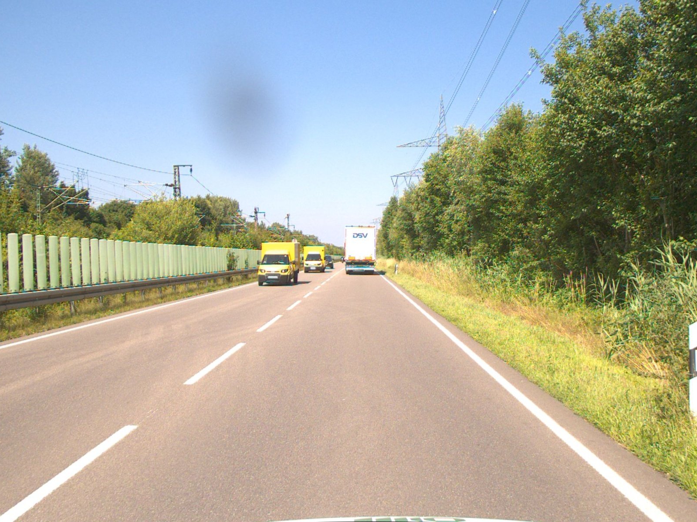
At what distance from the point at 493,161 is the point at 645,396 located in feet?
78.4

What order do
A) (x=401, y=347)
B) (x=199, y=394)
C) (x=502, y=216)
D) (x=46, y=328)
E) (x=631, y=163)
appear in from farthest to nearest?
(x=502, y=216) → (x=631, y=163) → (x=46, y=328) → (x=401, y=347) → (x=199, y=394)

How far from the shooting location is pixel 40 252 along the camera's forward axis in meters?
16.6

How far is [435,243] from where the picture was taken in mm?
55961

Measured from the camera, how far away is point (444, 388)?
8.25 meters

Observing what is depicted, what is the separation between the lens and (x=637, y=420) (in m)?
6.19

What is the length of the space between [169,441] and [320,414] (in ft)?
5.07

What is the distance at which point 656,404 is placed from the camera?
220 inches

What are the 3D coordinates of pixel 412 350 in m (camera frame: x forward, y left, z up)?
(11.59, -1.05, -1.41)

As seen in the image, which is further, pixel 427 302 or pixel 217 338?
pixel 427 302

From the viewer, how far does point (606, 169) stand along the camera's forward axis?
1786 cm

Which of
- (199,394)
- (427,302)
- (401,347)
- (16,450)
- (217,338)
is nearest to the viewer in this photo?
(16,450)

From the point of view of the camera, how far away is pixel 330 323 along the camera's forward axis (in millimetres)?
16114

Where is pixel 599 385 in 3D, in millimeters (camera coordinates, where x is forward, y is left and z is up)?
(7633, -2747, -1304)

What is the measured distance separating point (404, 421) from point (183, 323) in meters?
10.6

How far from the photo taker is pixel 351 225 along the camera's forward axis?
2286 inches

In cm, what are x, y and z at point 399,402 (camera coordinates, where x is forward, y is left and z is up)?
(749, -54, -144)

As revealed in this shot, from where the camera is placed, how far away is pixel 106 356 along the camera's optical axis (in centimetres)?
1098

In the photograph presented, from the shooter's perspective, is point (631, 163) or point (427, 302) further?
point (427, 302)

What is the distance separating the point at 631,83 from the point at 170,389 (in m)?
12.7

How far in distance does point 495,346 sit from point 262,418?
19.3ft

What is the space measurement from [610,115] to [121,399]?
42.3 ft
